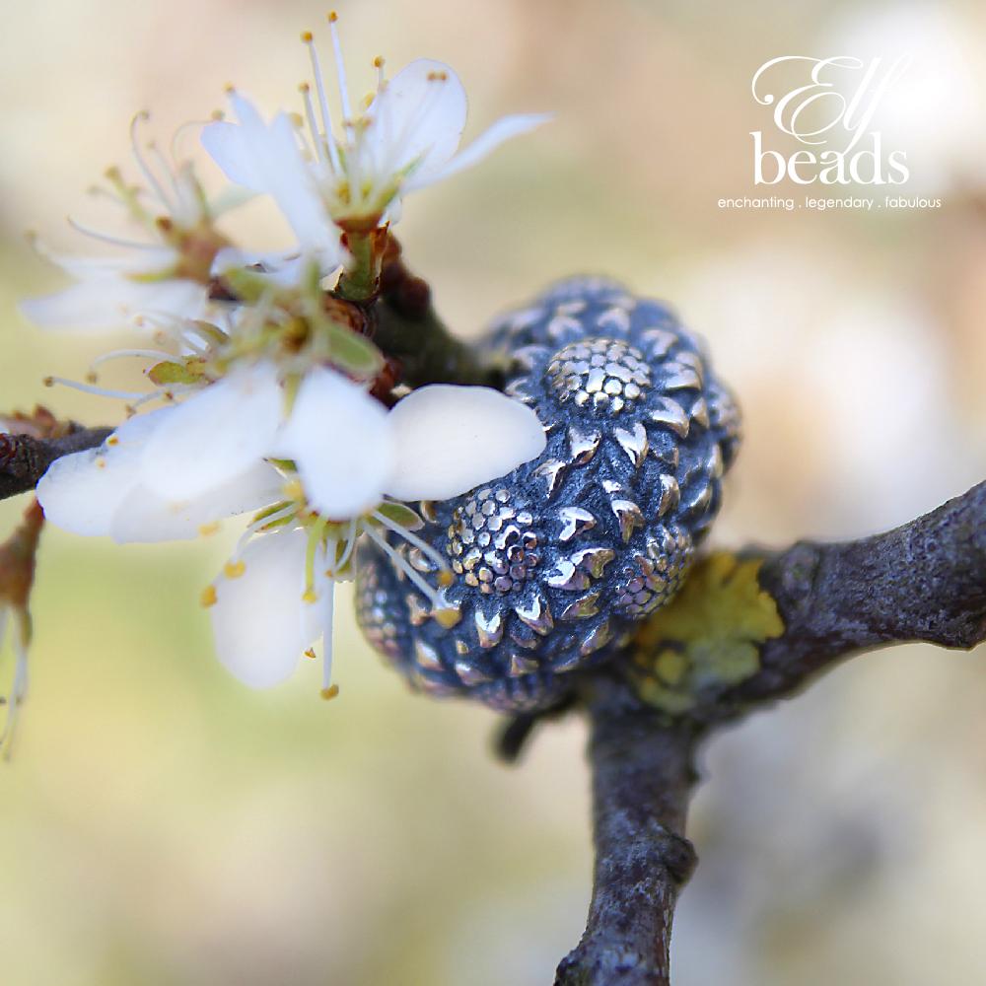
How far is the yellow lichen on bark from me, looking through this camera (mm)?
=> 54
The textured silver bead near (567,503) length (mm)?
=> 13
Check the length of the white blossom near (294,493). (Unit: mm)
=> 14
